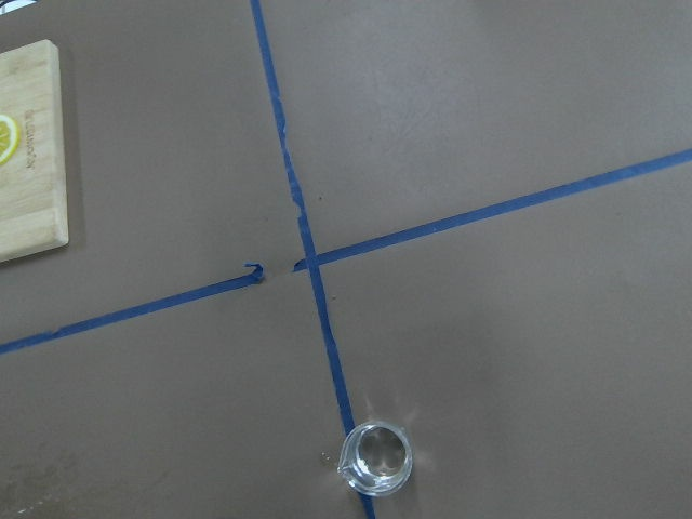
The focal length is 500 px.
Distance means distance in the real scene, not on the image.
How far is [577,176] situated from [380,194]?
0.563ft

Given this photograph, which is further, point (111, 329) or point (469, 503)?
point (111, 329)

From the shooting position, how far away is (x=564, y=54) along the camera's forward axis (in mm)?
460

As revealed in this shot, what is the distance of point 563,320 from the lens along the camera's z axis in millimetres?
406

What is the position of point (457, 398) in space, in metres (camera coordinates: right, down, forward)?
(0.090, 0.114, 0.406)

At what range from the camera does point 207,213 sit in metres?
0.483

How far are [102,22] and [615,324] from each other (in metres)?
0.607

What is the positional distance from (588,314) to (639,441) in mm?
101

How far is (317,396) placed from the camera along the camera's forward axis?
425 millimetres

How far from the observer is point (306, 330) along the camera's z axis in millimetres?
440

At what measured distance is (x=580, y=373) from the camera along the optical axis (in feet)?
1.297

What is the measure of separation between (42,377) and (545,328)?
1.504 feet

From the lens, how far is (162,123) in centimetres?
51.6

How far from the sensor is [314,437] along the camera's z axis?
41.8 centimetres

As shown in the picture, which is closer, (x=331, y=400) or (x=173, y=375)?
(x=331, y=400)

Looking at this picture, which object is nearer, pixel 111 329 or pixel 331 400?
pixel 331 400

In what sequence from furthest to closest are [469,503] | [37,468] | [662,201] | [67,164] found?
[67,164] > [37,468] > [662,201] > [469,503]

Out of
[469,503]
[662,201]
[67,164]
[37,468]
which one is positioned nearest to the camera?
[469,503]

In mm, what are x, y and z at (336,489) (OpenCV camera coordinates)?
(-8, 188, 405)

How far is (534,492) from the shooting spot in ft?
1.251

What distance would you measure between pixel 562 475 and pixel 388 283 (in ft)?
0.657

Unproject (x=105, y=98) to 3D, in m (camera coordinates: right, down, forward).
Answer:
(-0.260, -0.171, 0.536)

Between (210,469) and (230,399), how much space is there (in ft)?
0.197
